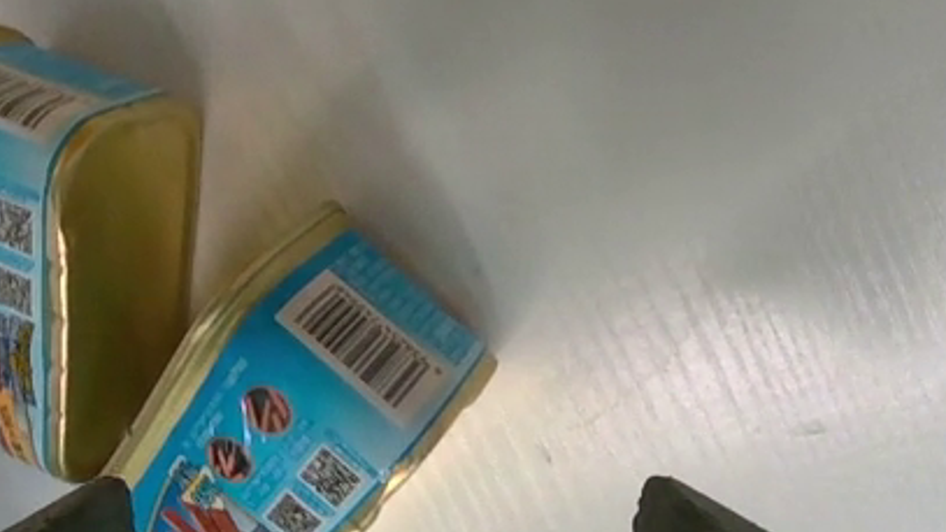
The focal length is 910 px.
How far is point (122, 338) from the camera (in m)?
0.217
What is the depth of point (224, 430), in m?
0.184
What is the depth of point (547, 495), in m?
0.222
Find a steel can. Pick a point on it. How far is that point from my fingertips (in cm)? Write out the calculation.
Where the fingertips would meet: at (381, 492), depth ≈ 14.9 cm
Steel can: at (31, 175), depth ≈ 17.9 cm
Forward = object depth - fingertip depth = 17.9 - 14.9 = 3.0 cm
Right of the fingertips ≈ -7.0 cm
Down from the fingertips ≈ -5.9 cm
Straight-line distance = √(forward² + right² + down²) = √(3.0² + (-7.0)² + (-5.9)²) = 9.6 cm
